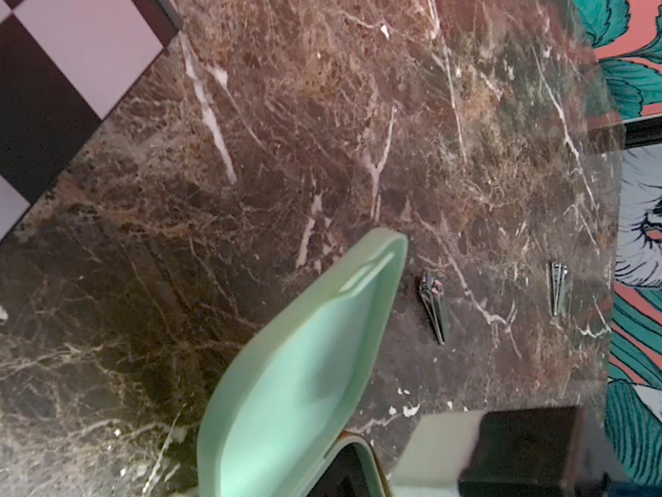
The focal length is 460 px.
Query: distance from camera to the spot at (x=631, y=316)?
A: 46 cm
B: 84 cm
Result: B
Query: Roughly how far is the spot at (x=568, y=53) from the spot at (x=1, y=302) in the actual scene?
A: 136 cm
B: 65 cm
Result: B
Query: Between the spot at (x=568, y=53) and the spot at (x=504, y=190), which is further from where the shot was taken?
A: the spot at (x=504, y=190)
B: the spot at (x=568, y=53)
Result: B
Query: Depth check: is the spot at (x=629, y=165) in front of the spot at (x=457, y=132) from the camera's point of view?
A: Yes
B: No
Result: B
